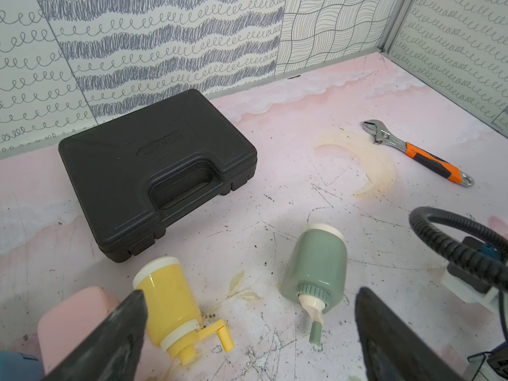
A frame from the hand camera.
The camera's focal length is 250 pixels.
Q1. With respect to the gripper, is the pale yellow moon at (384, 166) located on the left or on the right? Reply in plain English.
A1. With the gripper as reference, the pale yellow moon at (384, 166) sits to the right.

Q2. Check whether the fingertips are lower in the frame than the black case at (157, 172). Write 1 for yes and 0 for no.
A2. 1.

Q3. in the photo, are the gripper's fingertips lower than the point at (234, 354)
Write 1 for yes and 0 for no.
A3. 0.

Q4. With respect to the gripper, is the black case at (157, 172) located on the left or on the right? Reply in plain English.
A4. With the gripper as reference, the black case at (157, 172) sits to the left.

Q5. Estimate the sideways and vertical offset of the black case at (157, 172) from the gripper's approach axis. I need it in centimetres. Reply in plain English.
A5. The sideways and vertical offset from the gripper's axis to the black case at (157, 172) is 12.4 centimetres left and 7.6 centimetres down.

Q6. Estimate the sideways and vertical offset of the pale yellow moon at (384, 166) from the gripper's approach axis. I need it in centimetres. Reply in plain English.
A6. The in-plane displacement from the gripper axis to the pale yellow moon at (384, 166) amounts to 24.2 centimetres right and 12.6 centimetres down.

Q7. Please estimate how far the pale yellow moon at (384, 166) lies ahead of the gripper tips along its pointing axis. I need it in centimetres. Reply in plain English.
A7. Counting only the direction the gripper points, the pale yellow moon at (384, 166) is ahead of the jaw tips by 33.8 centimetres.

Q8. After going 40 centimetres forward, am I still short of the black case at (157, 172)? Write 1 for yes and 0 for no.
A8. 0

